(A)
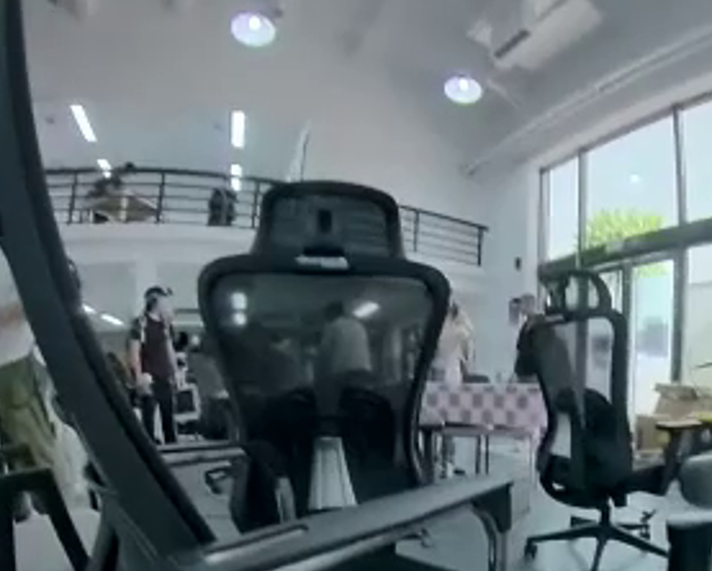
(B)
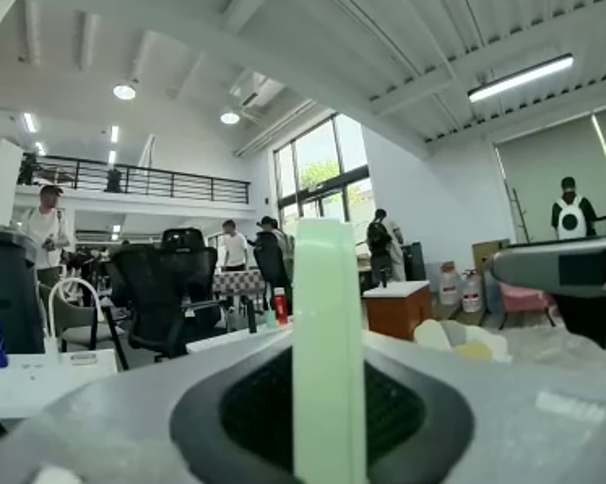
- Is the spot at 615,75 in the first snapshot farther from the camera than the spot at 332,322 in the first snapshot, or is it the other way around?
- the spot at 615,75 in the first snapshot
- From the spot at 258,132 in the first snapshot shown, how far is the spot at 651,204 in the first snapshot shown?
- 5.45 meters
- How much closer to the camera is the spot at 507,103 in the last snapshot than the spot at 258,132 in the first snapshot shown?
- 3.75 meters
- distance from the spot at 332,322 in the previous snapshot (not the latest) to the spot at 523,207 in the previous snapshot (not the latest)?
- 6.01 meters
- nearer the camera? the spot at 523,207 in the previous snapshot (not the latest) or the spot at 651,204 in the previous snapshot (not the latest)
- the spot at 651,204 in the previous snapshot (not the latest)
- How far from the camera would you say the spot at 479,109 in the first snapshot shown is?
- 6.70 meters
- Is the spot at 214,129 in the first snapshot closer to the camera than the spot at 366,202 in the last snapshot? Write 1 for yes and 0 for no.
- 0
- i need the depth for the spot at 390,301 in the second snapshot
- 1.93 meters
